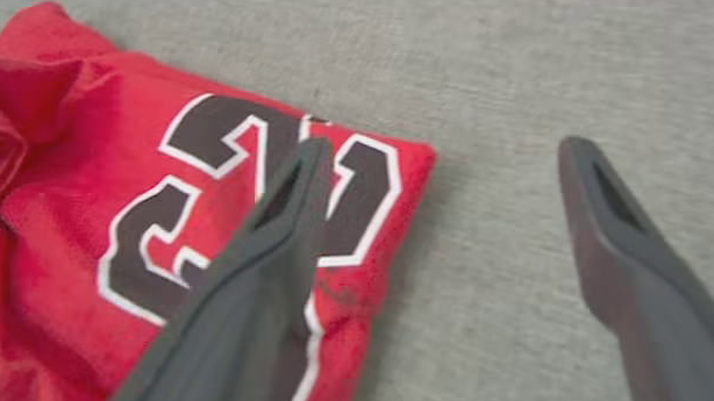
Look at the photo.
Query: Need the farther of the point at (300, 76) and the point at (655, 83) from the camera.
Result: the point at (300, 76)
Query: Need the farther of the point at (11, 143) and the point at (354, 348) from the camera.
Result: the point at (11, 143)
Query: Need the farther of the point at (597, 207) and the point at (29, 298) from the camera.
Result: the point at (29, 298)
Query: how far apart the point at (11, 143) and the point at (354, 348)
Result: 13.6cm
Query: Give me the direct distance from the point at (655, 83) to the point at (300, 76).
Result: 12.7cm
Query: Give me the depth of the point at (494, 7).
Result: 19.6cm
